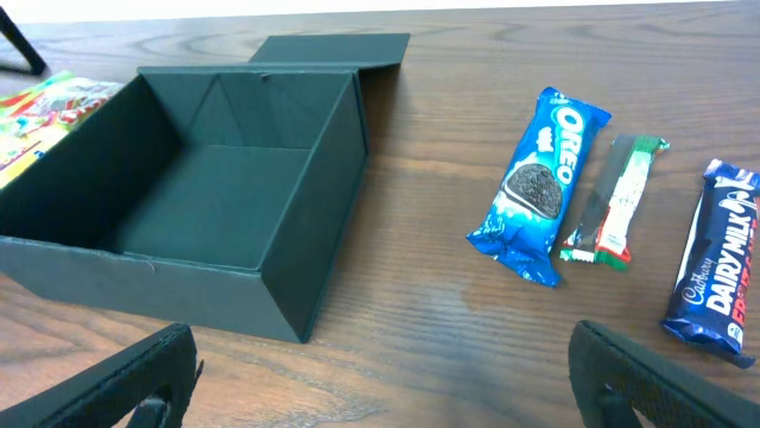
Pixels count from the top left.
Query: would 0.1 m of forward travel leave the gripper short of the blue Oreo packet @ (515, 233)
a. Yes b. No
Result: a.
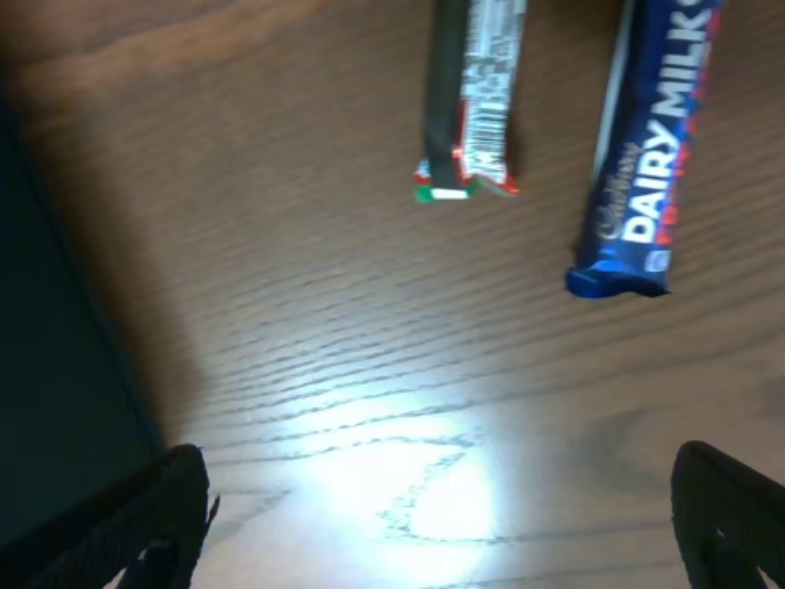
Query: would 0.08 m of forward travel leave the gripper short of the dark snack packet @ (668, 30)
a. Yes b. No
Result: a.
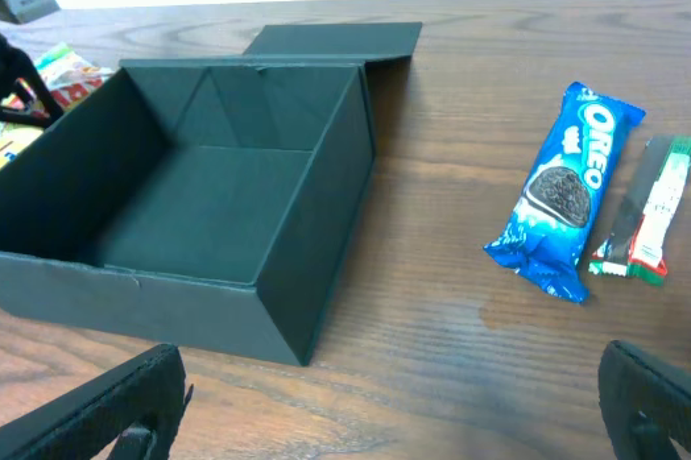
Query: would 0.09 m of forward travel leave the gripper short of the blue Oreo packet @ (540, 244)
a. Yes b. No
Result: a.
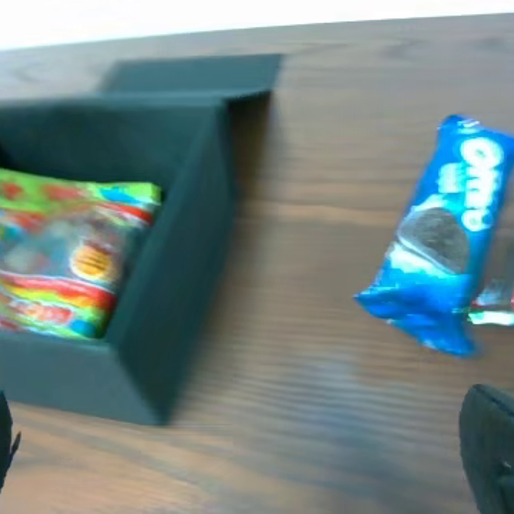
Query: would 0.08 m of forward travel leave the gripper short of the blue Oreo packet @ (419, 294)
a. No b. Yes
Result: b.
